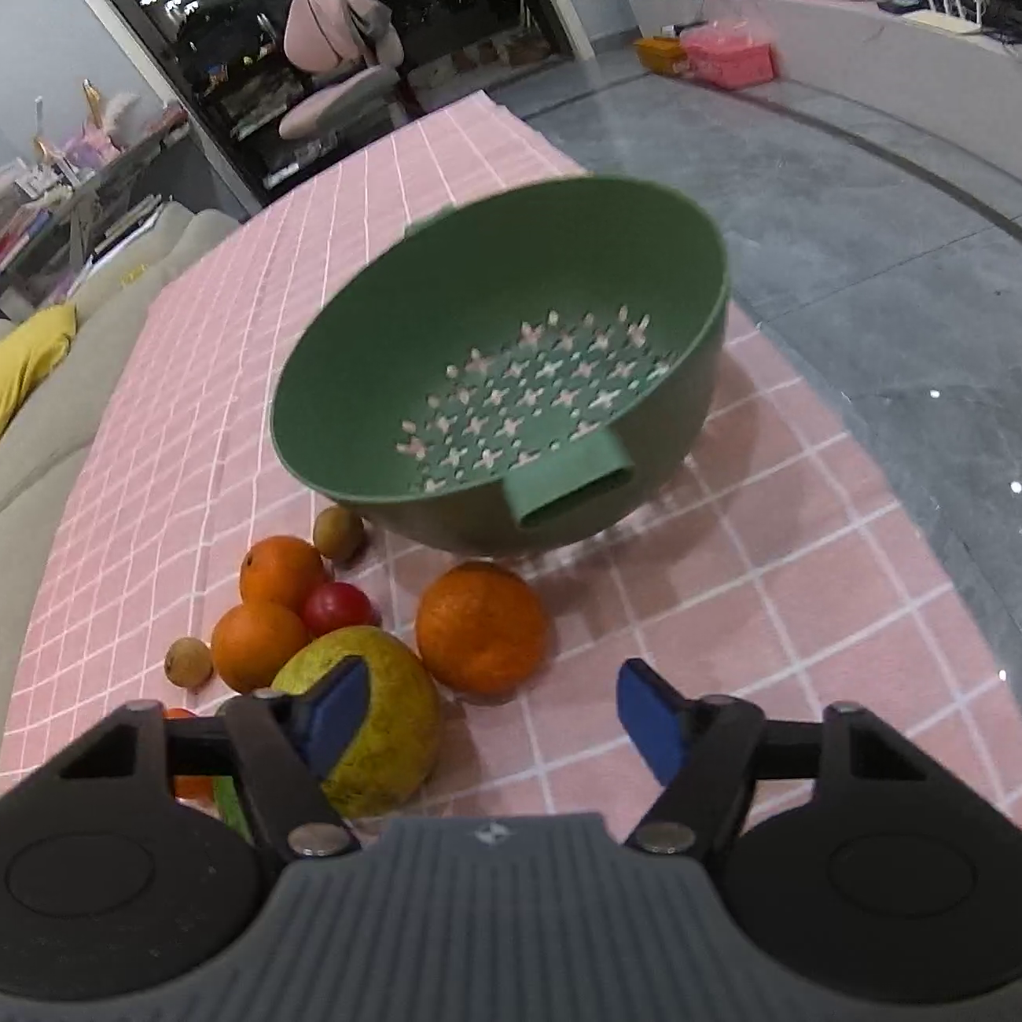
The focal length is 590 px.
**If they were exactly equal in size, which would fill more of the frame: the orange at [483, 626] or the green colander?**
the orange

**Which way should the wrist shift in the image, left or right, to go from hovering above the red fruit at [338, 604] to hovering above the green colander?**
right

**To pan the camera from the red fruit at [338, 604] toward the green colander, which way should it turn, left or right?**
right

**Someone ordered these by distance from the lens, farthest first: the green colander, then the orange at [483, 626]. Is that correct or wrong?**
correct

